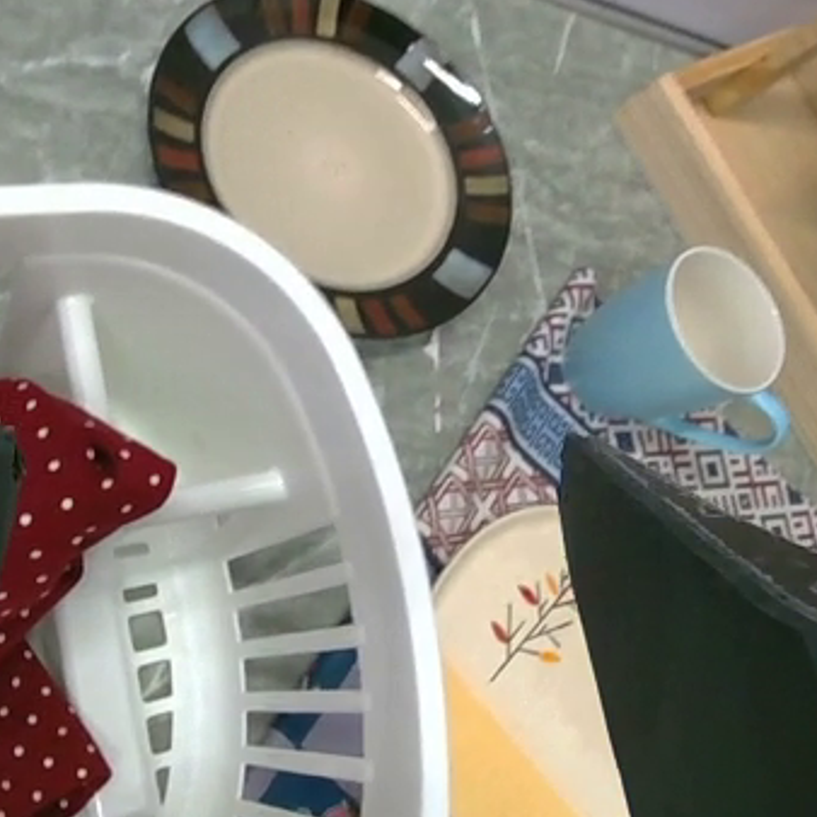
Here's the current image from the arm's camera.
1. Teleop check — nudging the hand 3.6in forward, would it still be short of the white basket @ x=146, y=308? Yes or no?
Yes
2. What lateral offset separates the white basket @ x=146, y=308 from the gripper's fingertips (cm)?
6.3cm to the left
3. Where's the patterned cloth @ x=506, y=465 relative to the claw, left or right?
Right
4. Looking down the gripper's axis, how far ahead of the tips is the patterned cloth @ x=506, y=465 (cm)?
Approx. 20.8cm
